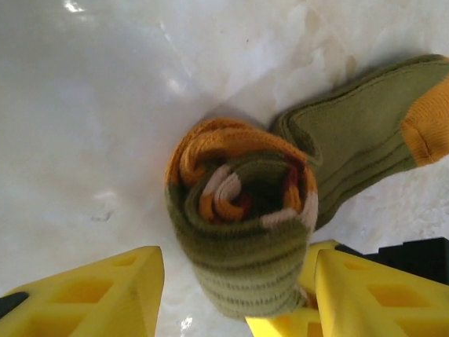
From the wrist cam's viewpoint, getting the tool on the green sock @ (396, 120) means going up.
Lining my fingers up with the green sock @ (396, 120) takes a sideways move of 8.5 cm to the right.
Only counting the approach direction, the green sock @ (396, 120) is forward of the fingertip plane by 8.9 cm.
